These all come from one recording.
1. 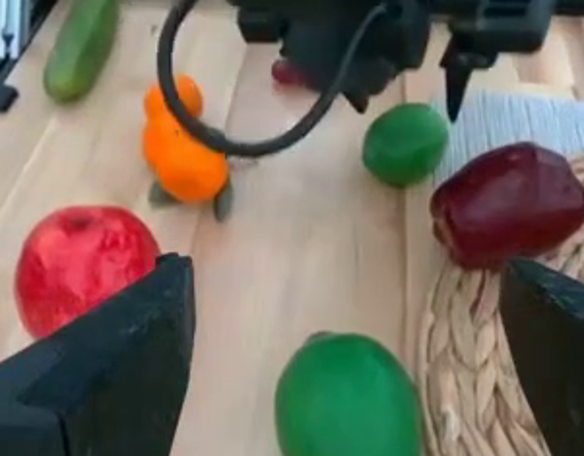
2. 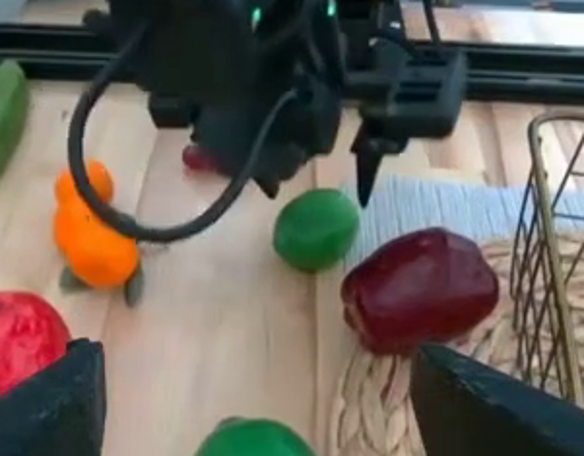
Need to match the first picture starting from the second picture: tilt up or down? down
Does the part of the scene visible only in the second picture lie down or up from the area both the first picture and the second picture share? up
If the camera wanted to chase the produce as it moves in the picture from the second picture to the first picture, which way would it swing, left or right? right
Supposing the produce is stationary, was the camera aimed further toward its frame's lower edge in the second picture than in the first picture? no
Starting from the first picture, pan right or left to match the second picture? right
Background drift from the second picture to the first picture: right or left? right
